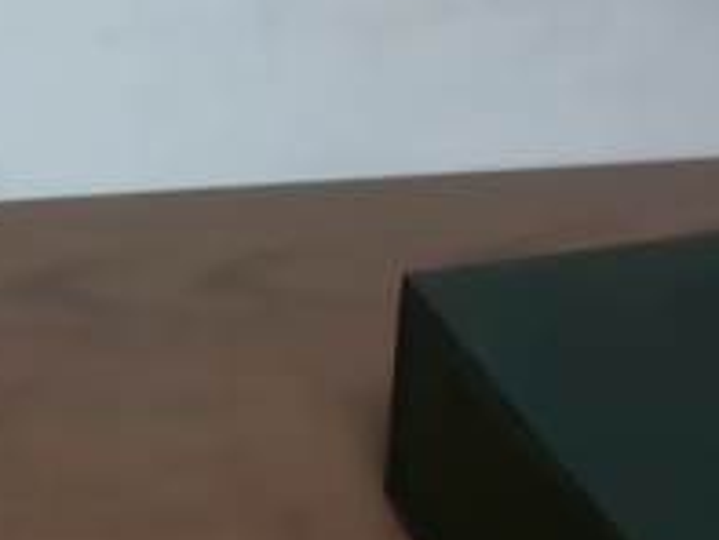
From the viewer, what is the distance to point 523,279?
0.359m

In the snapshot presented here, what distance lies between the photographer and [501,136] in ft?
2.109

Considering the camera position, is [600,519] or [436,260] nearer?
[600,519]

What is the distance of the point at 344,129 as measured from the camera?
0.623m

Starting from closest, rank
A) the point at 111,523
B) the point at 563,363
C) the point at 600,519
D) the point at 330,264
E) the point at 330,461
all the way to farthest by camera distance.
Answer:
the point at 600,519 < the point at 563,363 < the point at 111,523 < the point at 330,461 < the point at 330,264

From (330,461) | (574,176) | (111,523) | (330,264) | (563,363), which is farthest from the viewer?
(574,176)

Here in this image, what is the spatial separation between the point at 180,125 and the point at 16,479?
0.257 meters

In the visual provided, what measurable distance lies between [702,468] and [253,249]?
12.25 inches

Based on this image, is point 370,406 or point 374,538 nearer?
point 374,538

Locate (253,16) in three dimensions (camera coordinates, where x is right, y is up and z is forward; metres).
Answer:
(-0.053, 0.122, 0.587)

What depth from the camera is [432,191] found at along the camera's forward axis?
628 millimetres

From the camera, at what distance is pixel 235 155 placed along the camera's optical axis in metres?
0.616

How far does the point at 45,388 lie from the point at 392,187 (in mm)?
246

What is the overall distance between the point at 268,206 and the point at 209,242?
48 millimetres

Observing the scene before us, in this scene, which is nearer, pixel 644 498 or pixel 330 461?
pixel 644 498

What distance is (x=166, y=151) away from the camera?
0.608 m

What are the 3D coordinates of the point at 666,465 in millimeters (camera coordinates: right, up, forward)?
(66, -44, 282)

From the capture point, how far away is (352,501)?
1.302ft

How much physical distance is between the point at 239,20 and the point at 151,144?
2.97 inches

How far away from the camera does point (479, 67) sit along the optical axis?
2.047 ft

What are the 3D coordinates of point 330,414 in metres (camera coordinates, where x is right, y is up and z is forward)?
(-0.012, -0.053, 0.441)

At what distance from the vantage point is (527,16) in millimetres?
616

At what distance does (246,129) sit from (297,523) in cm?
27.6
